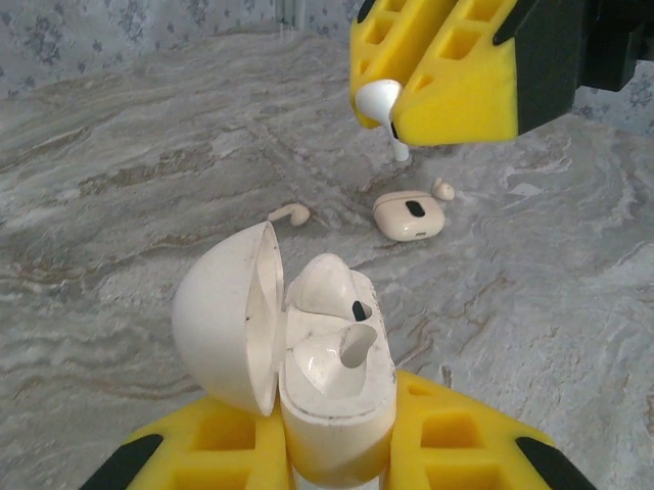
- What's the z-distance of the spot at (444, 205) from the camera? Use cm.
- 35.6cm
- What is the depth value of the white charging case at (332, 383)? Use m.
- 0.065m
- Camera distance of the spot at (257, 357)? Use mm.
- 61mm
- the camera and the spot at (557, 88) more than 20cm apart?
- No
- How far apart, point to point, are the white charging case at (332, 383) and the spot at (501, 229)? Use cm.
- 31.4cm
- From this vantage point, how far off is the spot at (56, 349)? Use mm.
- 223mm
